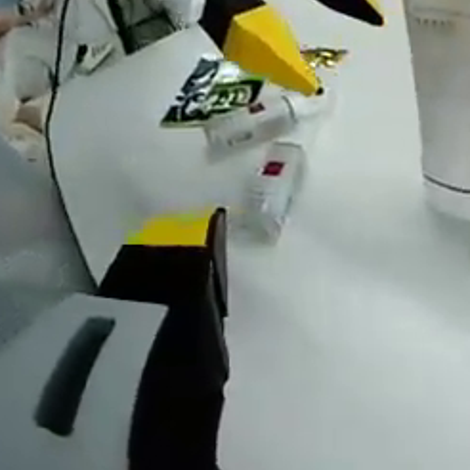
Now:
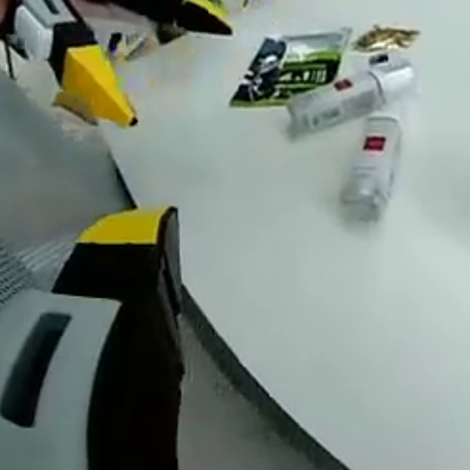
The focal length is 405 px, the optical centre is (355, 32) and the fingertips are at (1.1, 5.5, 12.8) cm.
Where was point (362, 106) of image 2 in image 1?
[271, 130]
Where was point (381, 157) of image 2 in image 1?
[278, 182]
